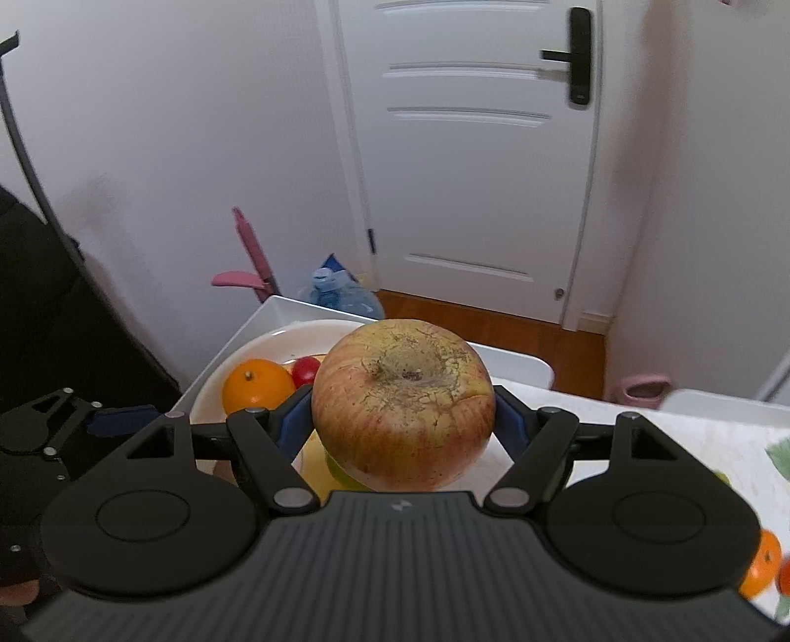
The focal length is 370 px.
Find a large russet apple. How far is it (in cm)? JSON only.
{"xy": [401, 393], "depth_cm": 10.5}
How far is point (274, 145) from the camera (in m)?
0.90
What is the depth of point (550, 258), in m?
1.15
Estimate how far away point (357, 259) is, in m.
1.46
